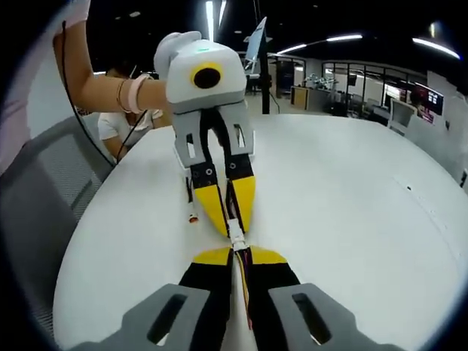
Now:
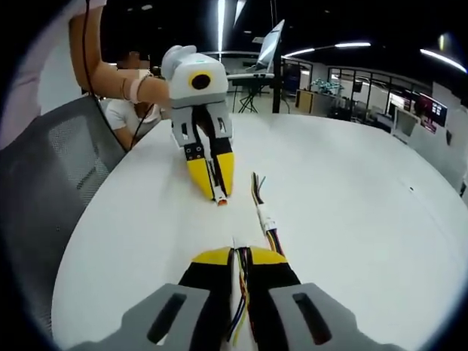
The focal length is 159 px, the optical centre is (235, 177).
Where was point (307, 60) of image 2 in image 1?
[300, 56]
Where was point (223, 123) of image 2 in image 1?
moved
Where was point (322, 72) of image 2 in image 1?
[315, 67]
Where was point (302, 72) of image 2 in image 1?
[296, 69]
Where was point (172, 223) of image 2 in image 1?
[146, 241]
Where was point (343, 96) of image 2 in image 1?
[338, 91]
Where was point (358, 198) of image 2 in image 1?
[345, 207]
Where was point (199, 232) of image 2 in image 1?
[168, 250]
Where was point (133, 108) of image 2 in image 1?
[124, 117]
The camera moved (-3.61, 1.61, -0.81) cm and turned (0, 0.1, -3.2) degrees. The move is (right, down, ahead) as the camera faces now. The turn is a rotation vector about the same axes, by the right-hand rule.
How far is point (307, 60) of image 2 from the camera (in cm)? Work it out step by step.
Same point in image 1: (300, 56)
Lens distortion: too large to triangulate
Depth by eye ≈ 429.8 cm
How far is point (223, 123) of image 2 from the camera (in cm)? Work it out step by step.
Same point in image 1: it moved, so can't triangulate
Depth by eye ≈ 20.2 cm
